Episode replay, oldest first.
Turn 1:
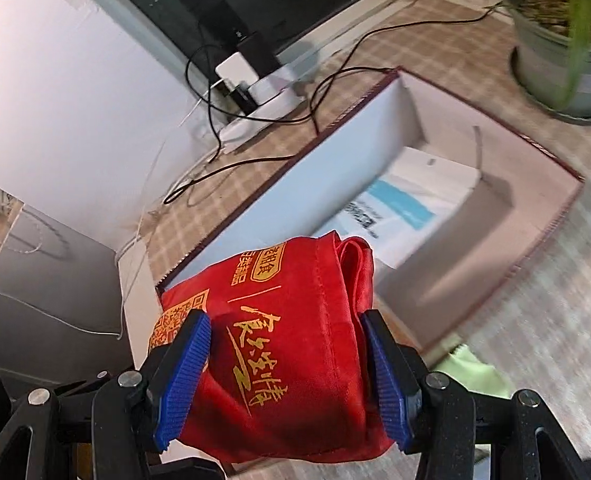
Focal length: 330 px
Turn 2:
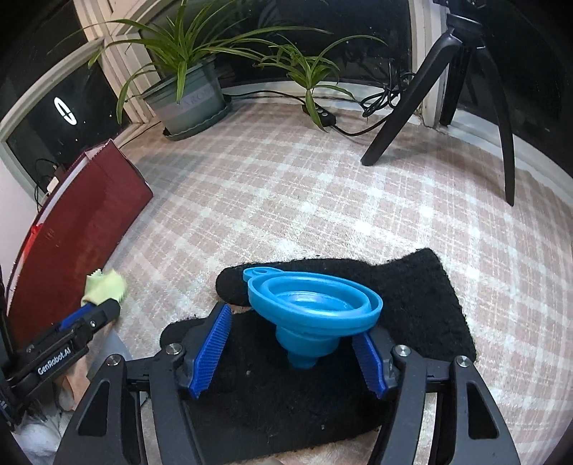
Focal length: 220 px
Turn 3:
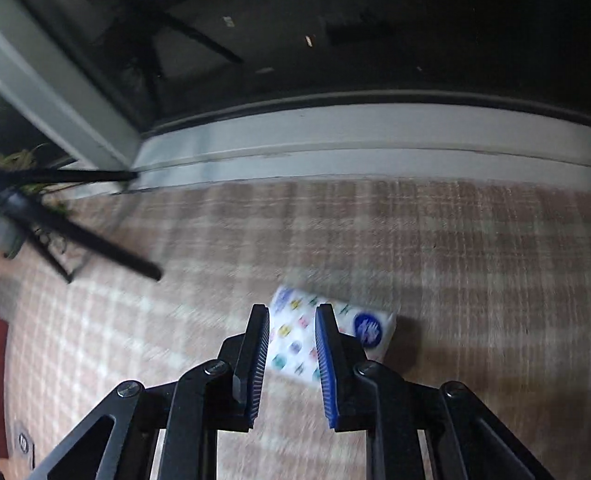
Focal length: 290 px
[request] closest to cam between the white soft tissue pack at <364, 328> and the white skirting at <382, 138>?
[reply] white soft tissue pack
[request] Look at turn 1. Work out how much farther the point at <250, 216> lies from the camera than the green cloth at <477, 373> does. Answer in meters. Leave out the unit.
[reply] 0.069
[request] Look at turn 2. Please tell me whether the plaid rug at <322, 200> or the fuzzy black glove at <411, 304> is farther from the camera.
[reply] plaid rug
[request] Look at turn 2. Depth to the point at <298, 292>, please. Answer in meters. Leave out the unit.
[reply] 0.109
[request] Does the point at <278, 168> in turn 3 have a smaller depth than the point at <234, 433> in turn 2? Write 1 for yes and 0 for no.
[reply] 0
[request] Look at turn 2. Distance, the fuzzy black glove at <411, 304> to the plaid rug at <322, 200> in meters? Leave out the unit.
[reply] 0.113
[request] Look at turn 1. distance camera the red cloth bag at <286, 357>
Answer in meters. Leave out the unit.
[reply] 0.104
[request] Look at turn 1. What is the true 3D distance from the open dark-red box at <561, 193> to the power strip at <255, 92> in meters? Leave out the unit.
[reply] 0.386
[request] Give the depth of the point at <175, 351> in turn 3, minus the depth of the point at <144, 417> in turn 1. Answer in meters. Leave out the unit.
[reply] 0.139
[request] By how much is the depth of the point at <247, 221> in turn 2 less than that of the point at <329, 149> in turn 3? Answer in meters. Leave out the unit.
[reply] 0.047
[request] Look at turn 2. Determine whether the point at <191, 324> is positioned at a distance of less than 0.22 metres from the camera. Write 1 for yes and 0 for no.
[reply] 1
